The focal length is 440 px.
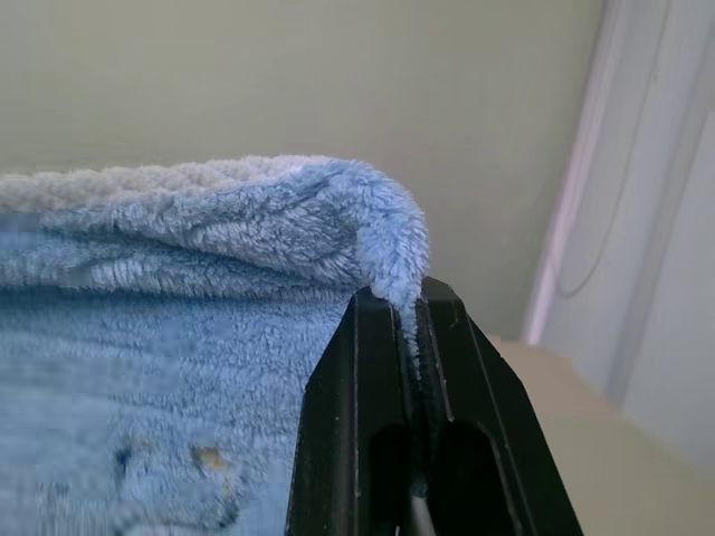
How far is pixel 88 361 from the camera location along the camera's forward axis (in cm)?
11.8

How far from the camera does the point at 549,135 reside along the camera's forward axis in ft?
2.760

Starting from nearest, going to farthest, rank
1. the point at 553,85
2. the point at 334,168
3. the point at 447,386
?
the point at 447,386
the point at 334,168
the point at 553,85

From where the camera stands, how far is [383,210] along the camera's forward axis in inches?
3.48

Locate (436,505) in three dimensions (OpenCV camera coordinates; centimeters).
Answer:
(1.3, 3.6, 6.6)

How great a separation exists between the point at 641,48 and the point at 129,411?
0.919m

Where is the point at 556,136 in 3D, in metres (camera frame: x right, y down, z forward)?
(0.395, -0.252, 0.844)

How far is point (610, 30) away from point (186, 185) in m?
0.953

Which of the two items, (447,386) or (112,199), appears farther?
(112,199)

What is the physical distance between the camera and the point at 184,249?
10.5 cm

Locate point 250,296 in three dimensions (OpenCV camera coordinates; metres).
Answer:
(-0.025, 0.007, 0.109)

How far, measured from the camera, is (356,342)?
71mm

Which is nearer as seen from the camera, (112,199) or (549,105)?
(112,199)

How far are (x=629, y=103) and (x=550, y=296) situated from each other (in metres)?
0.390

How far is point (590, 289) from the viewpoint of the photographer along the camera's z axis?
0.824 metres

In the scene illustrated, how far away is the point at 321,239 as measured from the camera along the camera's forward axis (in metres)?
0.096

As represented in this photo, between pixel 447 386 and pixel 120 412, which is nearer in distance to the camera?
pixel 447 386

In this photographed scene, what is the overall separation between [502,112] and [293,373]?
835 mm

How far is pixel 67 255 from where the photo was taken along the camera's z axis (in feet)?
0.361

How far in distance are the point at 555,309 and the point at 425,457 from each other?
943 millimetres

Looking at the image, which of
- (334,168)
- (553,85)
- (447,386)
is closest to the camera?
(447,386)

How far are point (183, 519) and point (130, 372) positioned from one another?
40 mm

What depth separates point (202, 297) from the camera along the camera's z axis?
111mm
